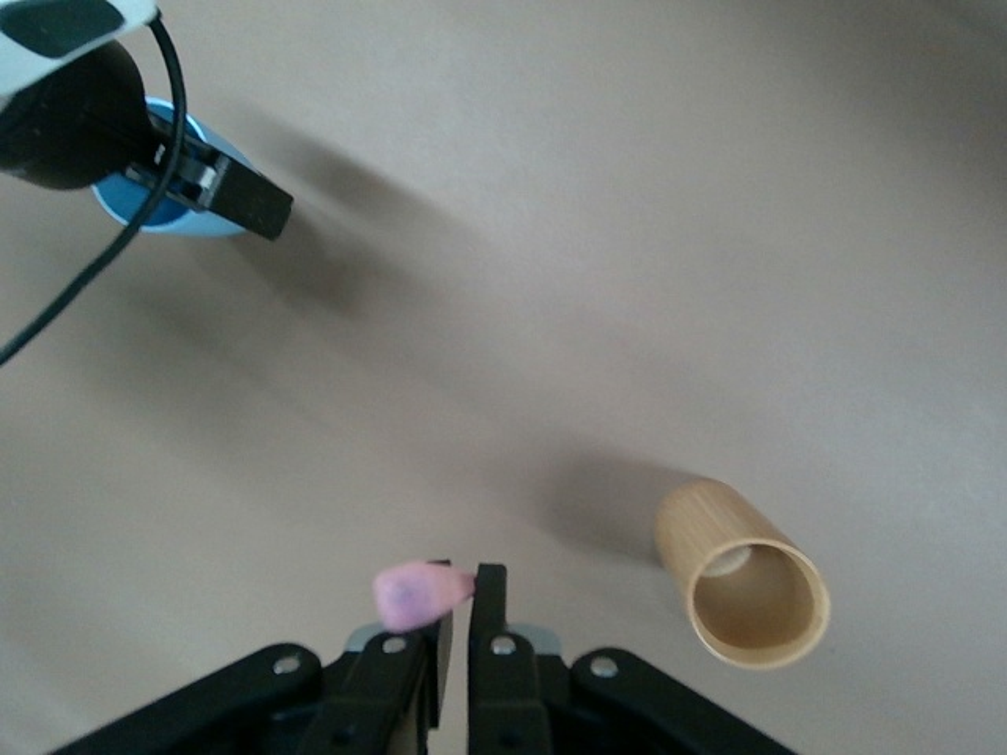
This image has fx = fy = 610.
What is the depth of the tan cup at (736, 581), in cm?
42.3
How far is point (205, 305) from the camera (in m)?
0.483
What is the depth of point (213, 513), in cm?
50.3
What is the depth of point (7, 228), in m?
0.485
